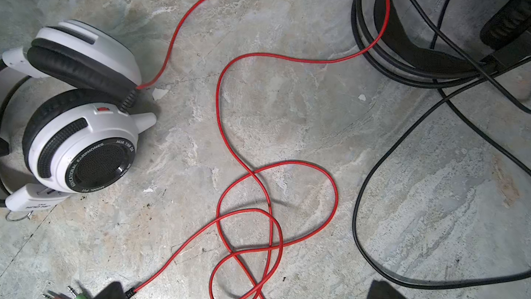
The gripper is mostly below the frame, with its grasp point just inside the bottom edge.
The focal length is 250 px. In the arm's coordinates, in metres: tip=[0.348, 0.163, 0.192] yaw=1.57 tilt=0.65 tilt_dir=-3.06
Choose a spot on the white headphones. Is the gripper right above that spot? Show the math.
White headphones: at (80, 134)
Spot straight below the gripper: (254, 233)
Offset right in the image ≈ -0.152 m
Offset up in the image ≈ 0.088 m
Image right, in the arm's axes = (cos(yaw), sin(yaw)) = (cos(1.57), sin(1.57)) = (0.001, 1.000)
Image up, in the arm's axes = (-sin(yaw), cos(yaw)) = (-1.000, 0.001)
Move = offset right × image right + offset up × image up = -0.152 × (0.001, 1.000) + 0.088 × (-1.000, 0.001) = (-0.088, -0.152) m
Target = tip + move = (0.348, 0.163) + (-0.088, -0.152) = (0.260, 0.011) m
Distance to move = √((-0.088)² + (-0.152)²) = 0.176 m
Lined up (within 0.02 m)? 0.176 ≥ 0.02, so no
